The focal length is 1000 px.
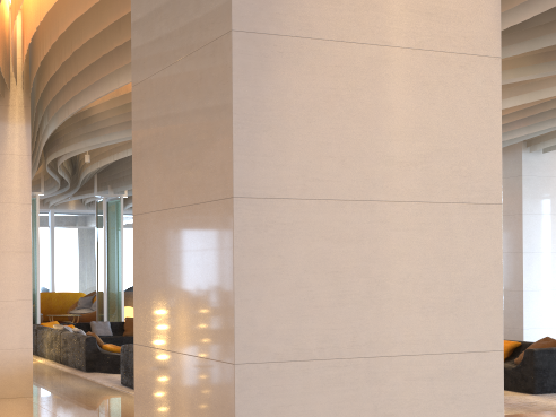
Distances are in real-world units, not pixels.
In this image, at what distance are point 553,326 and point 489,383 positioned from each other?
42.4 feet

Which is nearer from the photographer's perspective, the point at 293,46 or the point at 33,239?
the point at 293,46

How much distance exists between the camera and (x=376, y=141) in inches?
159

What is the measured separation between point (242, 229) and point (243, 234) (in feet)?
0.06

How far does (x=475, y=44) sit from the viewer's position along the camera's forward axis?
14.0ft

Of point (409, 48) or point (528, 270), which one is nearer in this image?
point (409, 48)

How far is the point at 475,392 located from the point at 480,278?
18.9 inches

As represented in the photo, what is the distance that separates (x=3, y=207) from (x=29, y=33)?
3332 millimetres

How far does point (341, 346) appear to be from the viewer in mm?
3920

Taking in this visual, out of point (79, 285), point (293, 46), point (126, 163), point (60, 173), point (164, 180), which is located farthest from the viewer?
point (79, 285)

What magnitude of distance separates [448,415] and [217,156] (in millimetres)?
1431

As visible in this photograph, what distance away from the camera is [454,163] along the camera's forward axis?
165 inches

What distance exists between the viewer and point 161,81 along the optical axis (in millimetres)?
4525

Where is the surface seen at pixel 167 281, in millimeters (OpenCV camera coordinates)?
(-486, 324, 4402)

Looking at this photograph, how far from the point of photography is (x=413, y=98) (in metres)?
4.13

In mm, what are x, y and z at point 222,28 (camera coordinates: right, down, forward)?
(-215, -685, 3883)

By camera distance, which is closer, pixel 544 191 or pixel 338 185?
pixel 338 185

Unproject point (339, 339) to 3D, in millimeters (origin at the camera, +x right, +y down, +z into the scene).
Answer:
(242, 516, 3918)

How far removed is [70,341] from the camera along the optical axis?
16545mm

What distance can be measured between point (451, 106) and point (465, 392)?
119cm

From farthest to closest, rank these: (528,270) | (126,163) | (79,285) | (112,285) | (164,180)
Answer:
(79,285)
(112,285)
(126,163)
(528,270)
(164,180)

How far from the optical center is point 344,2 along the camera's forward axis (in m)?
4.02

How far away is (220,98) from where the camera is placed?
3.88 meters
